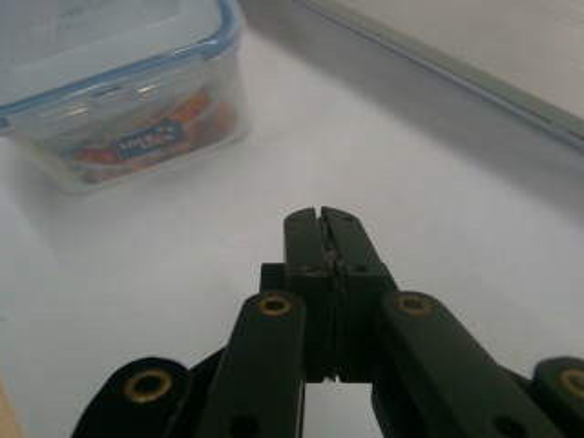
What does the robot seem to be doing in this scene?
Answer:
It seems to be holding its gripper over a white surface, perhaps getting ready to handle something nearby.
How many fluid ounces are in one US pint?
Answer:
16 US fluid ounces
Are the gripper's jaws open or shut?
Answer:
The gripper's jaws are shut, with their tips pressed together.
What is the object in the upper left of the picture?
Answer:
A clear plastic food container
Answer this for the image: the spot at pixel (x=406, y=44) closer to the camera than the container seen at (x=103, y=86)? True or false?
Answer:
False.
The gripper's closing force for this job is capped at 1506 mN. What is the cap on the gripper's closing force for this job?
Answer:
The closing force is capped at 1506 mN.
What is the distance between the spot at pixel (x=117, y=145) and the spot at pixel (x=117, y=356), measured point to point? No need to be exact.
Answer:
4 inches.
